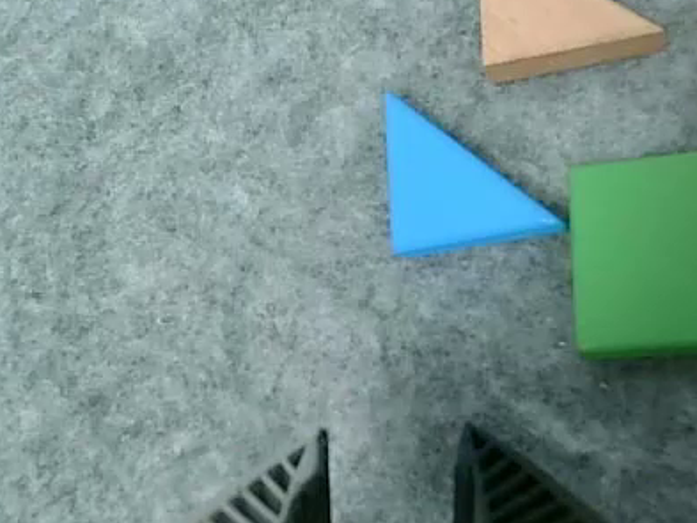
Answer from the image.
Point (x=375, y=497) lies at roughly 5.4 inches from the camera.
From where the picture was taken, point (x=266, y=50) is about 6.7 inches away.
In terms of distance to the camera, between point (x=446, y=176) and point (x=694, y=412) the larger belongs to point (x=446, y=176).
